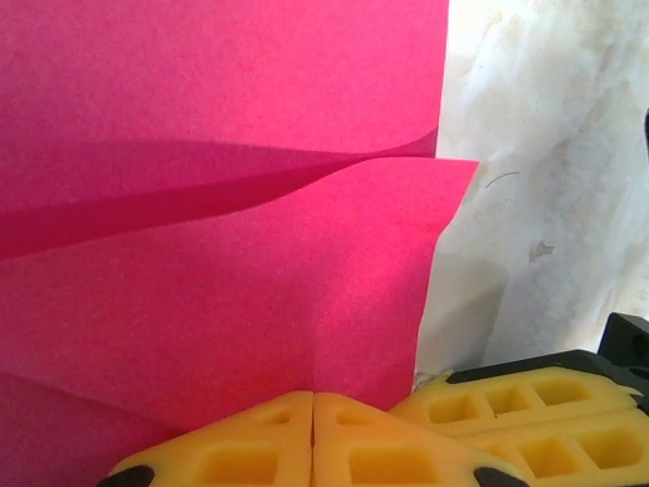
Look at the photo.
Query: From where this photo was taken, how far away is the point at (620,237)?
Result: 0.181 m
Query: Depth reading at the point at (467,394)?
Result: 0.102 m
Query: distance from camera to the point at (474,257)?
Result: 0.118 m
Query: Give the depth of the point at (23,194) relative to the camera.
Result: 0.052 m
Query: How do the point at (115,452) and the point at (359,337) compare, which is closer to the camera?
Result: the point at (115,452)
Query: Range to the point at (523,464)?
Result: 0.080 m
